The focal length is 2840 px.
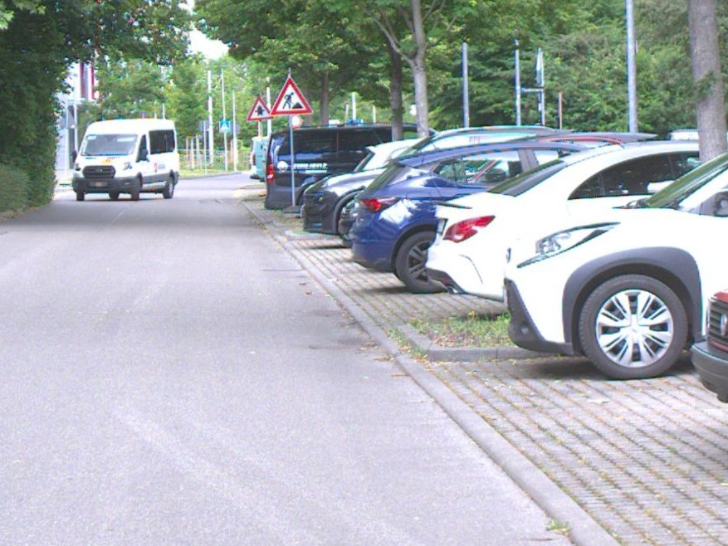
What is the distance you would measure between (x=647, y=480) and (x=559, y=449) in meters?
1.43

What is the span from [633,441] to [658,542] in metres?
3.52

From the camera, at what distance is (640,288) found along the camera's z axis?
17.4 meters

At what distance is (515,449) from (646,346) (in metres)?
3.21

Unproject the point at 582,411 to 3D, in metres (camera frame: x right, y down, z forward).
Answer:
(1.23, 0.77, 16.17)

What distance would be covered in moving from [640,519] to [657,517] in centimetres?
8

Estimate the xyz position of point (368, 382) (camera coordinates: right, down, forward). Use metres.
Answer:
(0.03, 0.72, 18.84)

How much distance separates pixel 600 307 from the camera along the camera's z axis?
17560 mm

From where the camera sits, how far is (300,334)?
23.8 metres

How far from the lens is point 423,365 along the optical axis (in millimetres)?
20262

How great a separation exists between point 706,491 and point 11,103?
191 ft

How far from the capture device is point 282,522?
11.8 meters

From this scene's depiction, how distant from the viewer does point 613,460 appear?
1376cm

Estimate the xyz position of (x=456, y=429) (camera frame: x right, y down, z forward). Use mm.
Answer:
(505, 854, 15744)

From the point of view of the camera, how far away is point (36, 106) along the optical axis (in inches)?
2652

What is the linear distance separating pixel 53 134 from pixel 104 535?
57.1m

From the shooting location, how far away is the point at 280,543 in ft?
36.9

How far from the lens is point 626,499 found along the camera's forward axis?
12378 mm
